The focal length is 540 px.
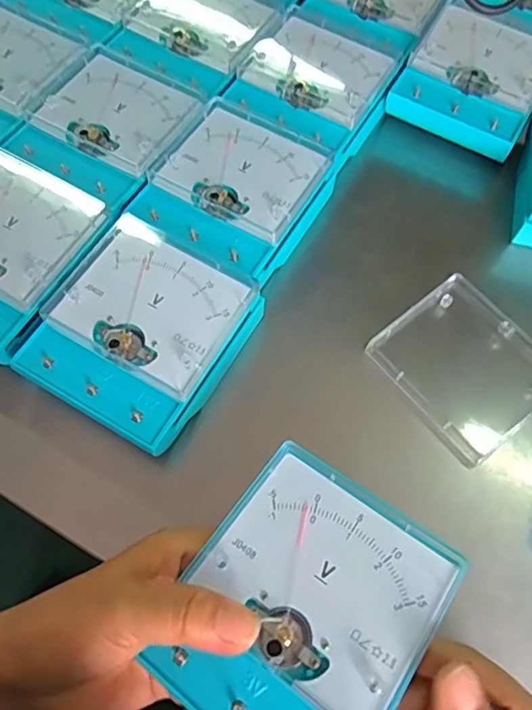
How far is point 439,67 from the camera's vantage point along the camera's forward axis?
40.6 cm

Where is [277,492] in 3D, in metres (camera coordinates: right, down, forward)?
(0.006, 0.065, 0.256)

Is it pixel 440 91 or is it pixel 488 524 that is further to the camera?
pixel 440 91

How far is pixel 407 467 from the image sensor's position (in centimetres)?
32.3

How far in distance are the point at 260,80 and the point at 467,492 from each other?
316 mm

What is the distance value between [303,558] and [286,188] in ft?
0.754

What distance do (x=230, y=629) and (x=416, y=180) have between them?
1.086 ft

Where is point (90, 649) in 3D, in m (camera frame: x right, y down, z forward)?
(-0.068, 0.115, 0.211)

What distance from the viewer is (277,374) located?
34.0 centimetres

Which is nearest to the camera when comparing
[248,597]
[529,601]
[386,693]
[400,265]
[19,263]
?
[386,693]

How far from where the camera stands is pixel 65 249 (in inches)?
12.92

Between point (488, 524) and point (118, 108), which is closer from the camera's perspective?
point (488, 524)

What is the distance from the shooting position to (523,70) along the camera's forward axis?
0.404 meters

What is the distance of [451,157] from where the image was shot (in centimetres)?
41.3

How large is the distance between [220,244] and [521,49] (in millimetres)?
287

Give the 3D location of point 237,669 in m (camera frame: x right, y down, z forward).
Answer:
(-0.012, 0.129, 0.223)

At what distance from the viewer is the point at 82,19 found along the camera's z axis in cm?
41.8

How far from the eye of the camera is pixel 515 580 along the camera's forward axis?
29.4cm

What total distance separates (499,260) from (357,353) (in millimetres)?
127

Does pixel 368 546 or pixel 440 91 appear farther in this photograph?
pixel 440 91

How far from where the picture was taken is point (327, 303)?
36.0 cm

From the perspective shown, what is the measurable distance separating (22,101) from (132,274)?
161 mm

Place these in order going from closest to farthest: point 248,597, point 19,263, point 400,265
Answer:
point 248,597 → point 19,263 → point 400,265
